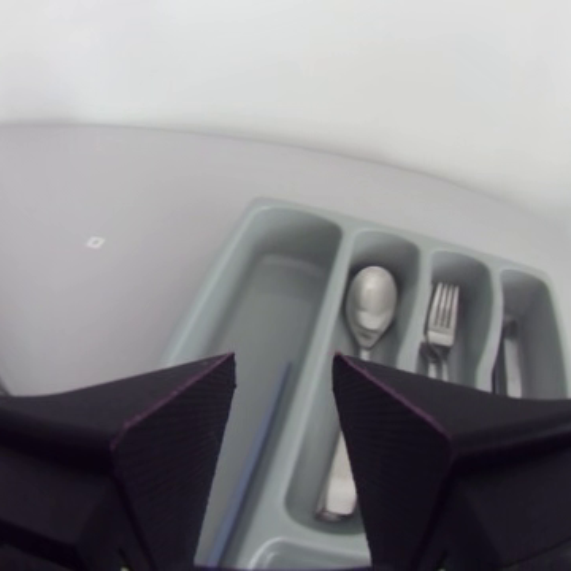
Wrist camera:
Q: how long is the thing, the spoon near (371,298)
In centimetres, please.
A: around 6.7 cm
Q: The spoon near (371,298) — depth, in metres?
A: I'd estimate 0.283 m.
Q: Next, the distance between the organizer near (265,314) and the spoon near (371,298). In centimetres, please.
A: That's roughly 8.7 cm.
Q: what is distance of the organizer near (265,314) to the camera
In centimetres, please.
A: It's roughly 29.1 cm from the lens.
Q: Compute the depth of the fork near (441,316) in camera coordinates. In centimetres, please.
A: The depth is 28.7 cm.
